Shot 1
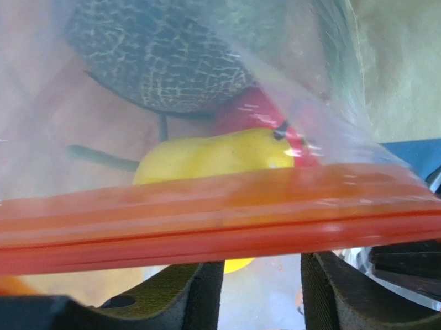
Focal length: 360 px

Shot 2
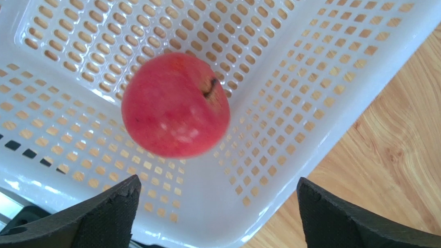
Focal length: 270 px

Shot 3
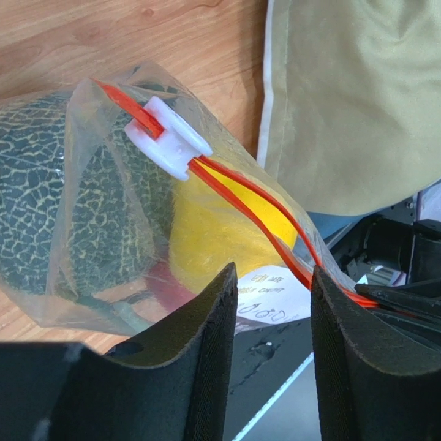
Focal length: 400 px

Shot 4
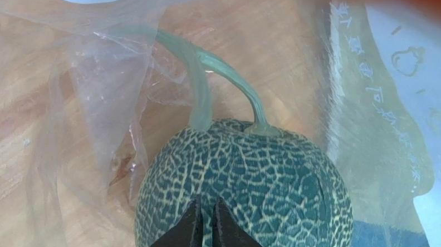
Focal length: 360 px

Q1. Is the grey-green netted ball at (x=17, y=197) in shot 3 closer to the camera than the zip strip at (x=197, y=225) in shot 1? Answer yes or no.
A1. no

